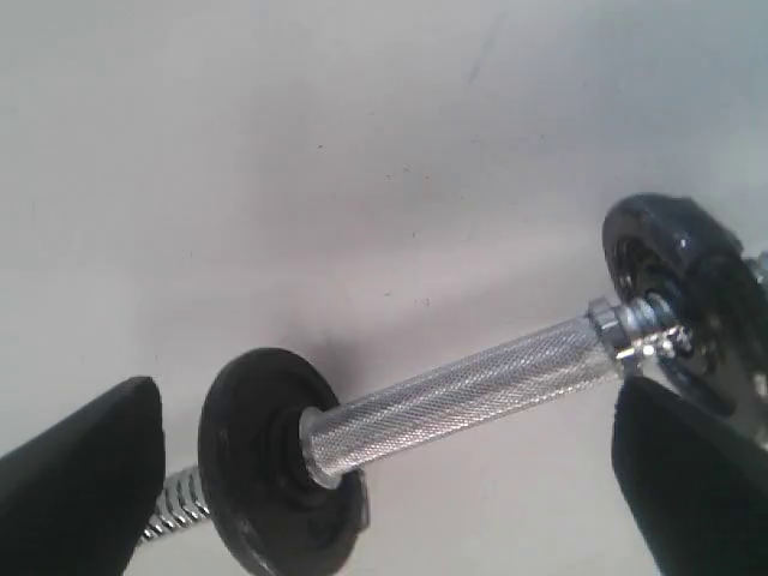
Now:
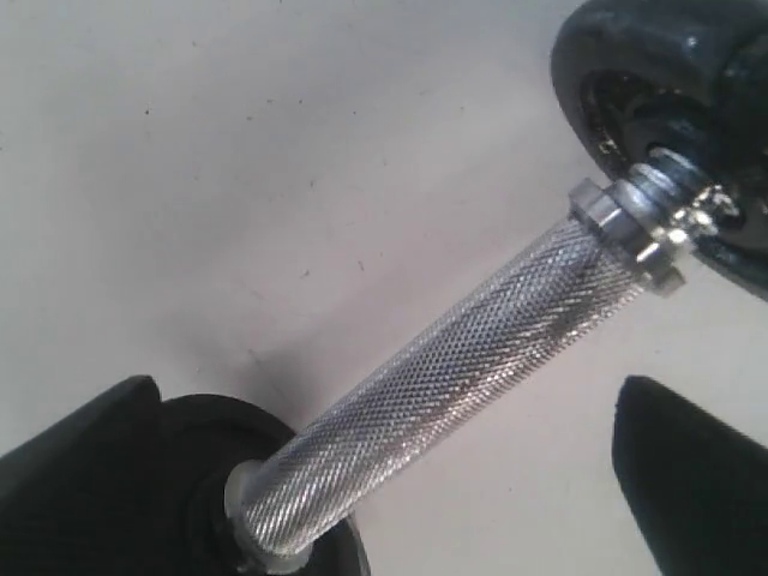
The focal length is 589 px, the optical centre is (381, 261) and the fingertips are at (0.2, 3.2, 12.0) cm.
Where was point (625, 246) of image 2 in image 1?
[614, 345]
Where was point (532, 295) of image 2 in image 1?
[545, 356]
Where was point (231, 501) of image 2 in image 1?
[303, 428]
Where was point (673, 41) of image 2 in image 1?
[674, 237]
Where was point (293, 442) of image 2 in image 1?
[355, 402]
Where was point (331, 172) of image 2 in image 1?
[429, 232]
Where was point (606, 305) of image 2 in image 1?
[590, 378]
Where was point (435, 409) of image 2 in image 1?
[459, 405]
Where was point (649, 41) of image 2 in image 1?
[663, 232]
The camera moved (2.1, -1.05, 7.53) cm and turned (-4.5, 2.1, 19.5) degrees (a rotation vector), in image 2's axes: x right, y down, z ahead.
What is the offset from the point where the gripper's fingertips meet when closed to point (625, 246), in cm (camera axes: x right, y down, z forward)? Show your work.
Match in image 1: (614, 345)
Lens distortion: small
With the camera's turn undone = (614, 345) rotated by (4.5, -2.1, -19.5) degrees = (596, 221)
Disparity in x = 596 − 625 = -29 px
Pixels from centre = 596 − 381 = 215 px
Depth = (focal length × move right − pixels from centre × move ahead) / disparity = (589 × 2.1 − 215 × 7.53) / (-29) = (1236.9 − 1618.95) / (-29) = -382.05 / (-29) = 13.2 cm
Right of the camera = (x − centre x) × depth / focal length = (625 − 381) × 13.2 / 589 = 5.5 cm
Down from the camera = (y − centre y) × depth / focal length = (246 − 261) × 13.2 / 589 = -0.3 cm
Offset = (right, down, depth) − fingertips = (5.5, -0.3, 13.2) − (0.2, 3.2, 12.0) = (5.3, -3.5, 1.2) cm
Between the fingers? no
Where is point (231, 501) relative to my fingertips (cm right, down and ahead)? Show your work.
Match in image 1: (303, 428)
Lens distortion: small
With the camera's turn undone = (303, 428) rotated by (4.5, -2.1, -19.5) degrees = (335, 400)
Disparity in x = 335 − 231 = 104 px
Pixels from centre = 335 − 381 = -46 px
Depth = (focal length × move right − pixels from centre × move ahead) / disparity = (589 × 2.1 − (-46) × 7.53) / 104 = (1236.9 − (-346.38)) / 104 = 1583.28 / 104 = 15.2 cm
Right of the camera = (x − centre x) × depth / focal length = (231 − 381) × 15.2 / 589 = -3.9 cm
Down from the camera = (y − centre y) × depth / focal length = (501 − 261) × 15.2 / 589 = 6.2 cm
Offset = (right, down, depth) − fingertips = (-3.9, 6.2, 15.2) − (0.2, 3.2, 12.0) = (-4.1, 3.0, 3.2) cm
Between the fingers? no
